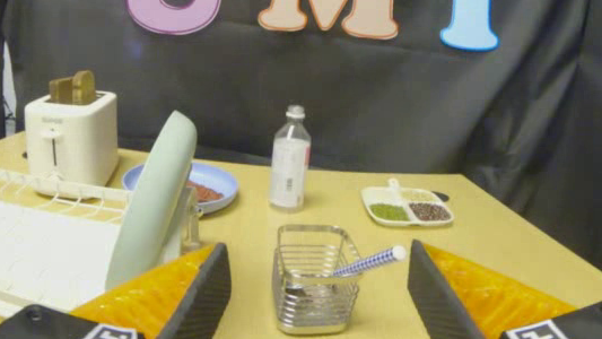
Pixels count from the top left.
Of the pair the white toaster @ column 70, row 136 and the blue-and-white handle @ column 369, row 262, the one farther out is the white toaster.
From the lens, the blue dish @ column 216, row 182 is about 68 cm away.
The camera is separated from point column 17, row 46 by 72 cm.
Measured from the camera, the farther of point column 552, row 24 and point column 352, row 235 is point column 552, row 24.
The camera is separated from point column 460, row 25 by 84 cm.
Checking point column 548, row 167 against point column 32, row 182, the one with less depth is point column 32, row 182.
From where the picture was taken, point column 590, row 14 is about 81 cm away.
